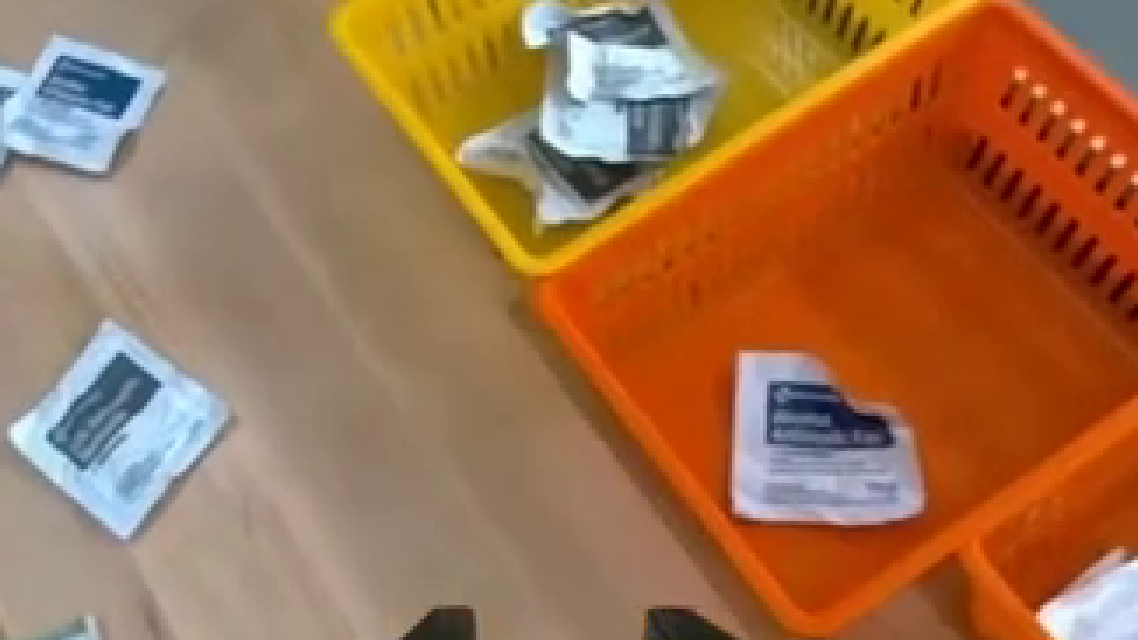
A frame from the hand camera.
### If I flick the orange tray at 1094,243 sideways toward whichever left-or-right border of the image is closest, does it go right or left?
right

### If this image were displayed normally, would the packet at 817,438 show up on the left or right half?
right

### If a pan meant to centre the packet at 817,438 went the wrong way, which edge of the view would the packet at 817,438 drift toward, left or right?
right

